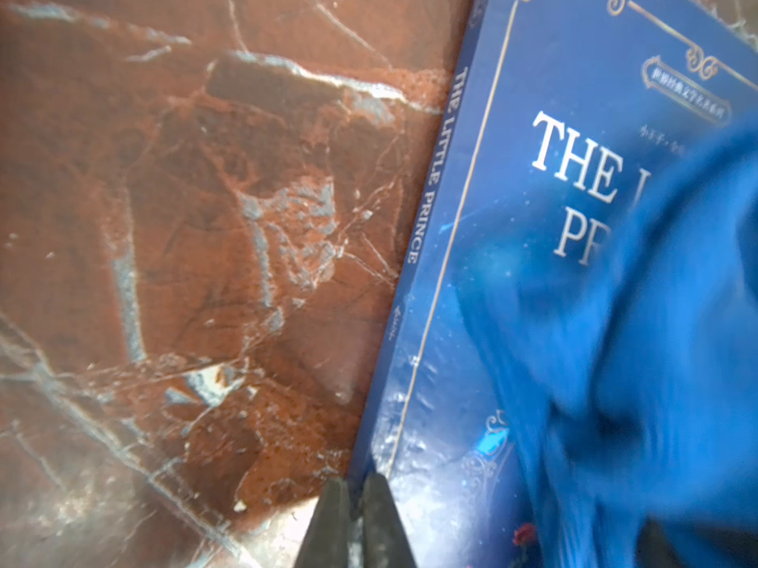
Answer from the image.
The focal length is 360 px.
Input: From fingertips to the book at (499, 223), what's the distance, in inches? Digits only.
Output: 3.2
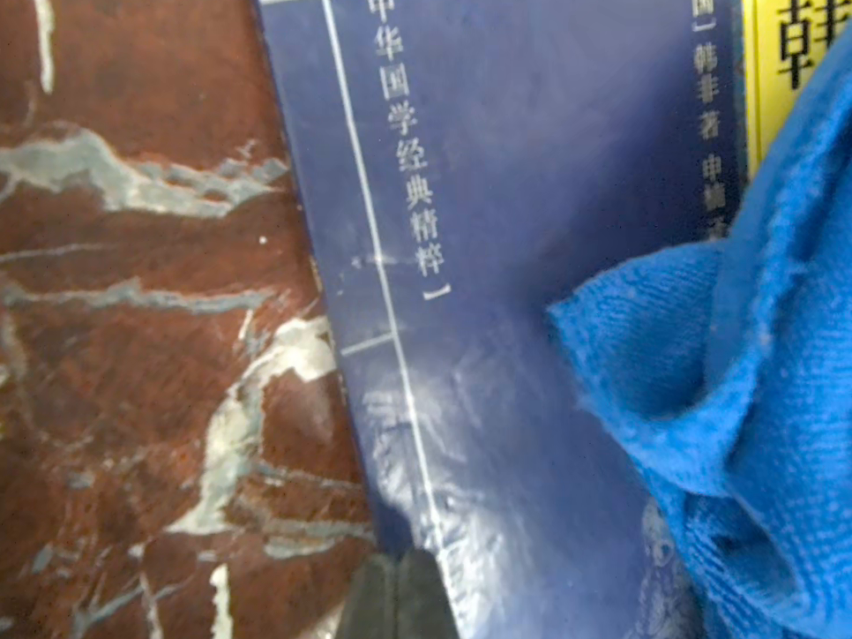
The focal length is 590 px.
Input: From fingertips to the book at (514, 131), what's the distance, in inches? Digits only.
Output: 2.8
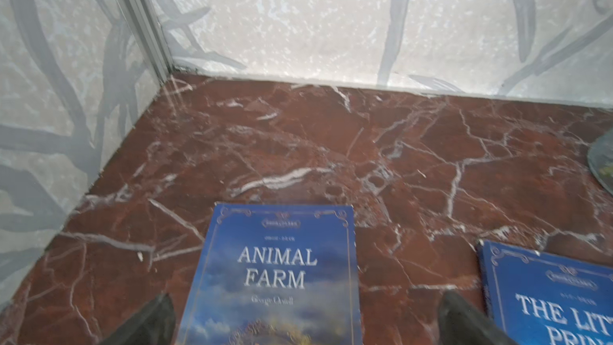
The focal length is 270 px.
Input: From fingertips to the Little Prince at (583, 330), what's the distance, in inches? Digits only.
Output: 10.9
